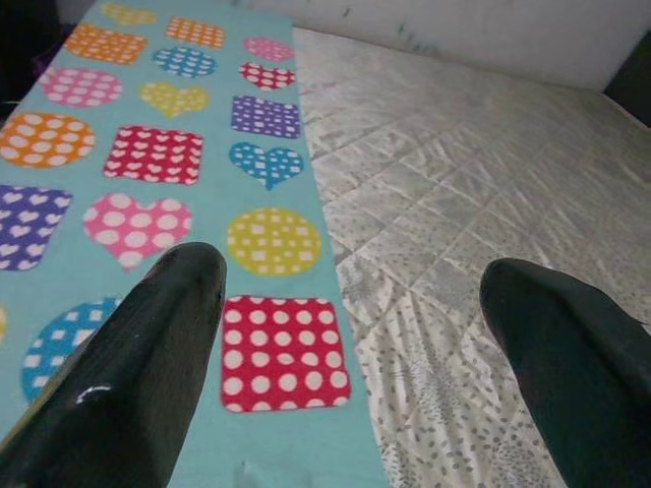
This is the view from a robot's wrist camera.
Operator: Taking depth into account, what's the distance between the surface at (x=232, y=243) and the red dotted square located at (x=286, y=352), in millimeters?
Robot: 170 mm
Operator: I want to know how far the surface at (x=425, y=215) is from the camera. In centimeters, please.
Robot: 70.1 cm
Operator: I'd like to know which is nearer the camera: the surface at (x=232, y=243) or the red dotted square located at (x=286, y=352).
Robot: The red dotted square located at (x=286, y=352)
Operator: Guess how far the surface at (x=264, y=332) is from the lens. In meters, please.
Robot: 0.456 m
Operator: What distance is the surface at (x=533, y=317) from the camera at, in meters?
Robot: 0.081 m
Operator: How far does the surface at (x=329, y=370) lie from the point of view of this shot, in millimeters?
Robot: 443 mm
